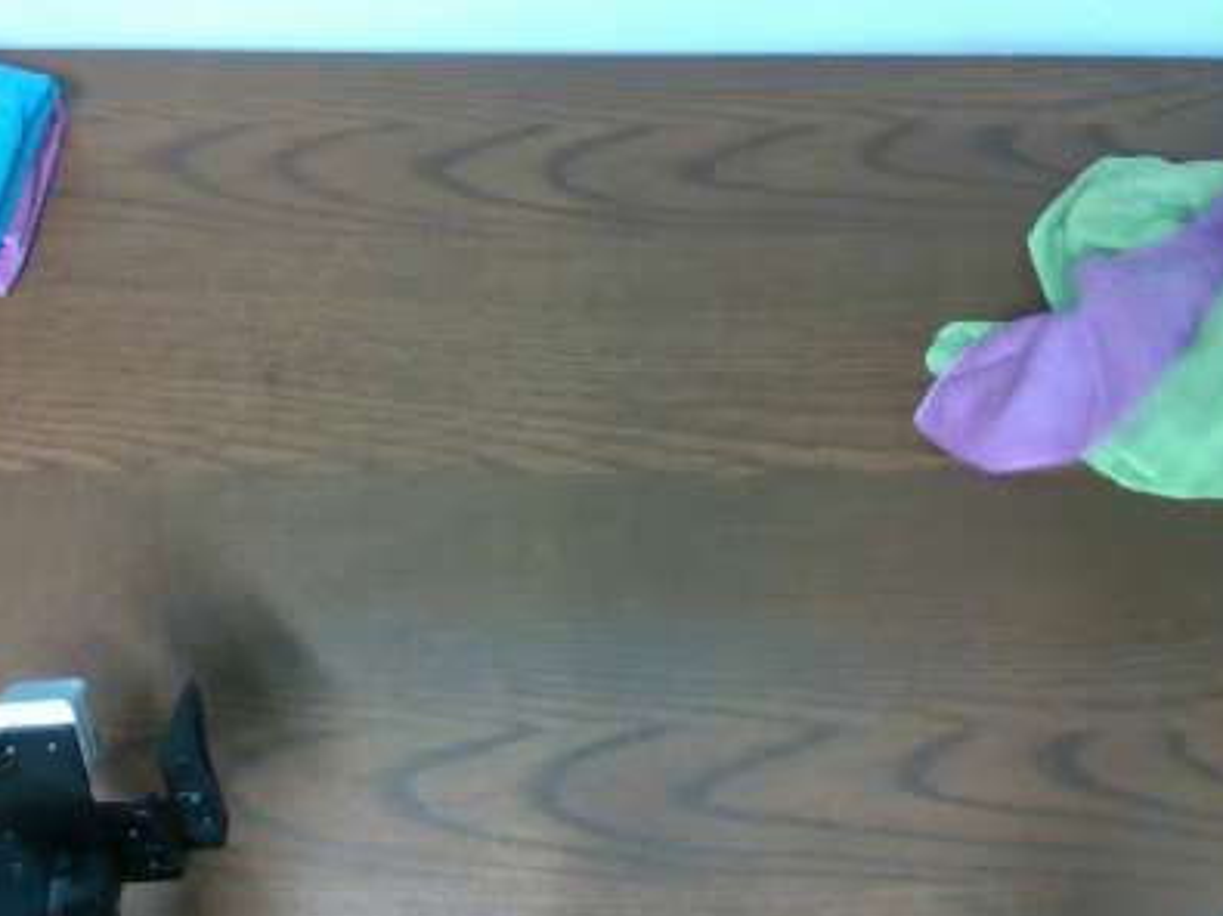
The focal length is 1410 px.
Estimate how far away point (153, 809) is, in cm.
69.4
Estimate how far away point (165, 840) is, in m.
0.71
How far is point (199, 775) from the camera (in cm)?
71.3
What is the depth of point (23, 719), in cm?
77.8
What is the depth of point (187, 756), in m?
0.71
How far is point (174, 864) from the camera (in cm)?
72.5
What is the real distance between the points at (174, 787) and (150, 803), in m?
0.03
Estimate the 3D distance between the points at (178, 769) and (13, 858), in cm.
11.8
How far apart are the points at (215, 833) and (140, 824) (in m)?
0.05
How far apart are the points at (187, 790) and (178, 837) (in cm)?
3.4
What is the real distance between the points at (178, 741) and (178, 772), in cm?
1.9
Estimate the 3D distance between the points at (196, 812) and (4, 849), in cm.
13.3
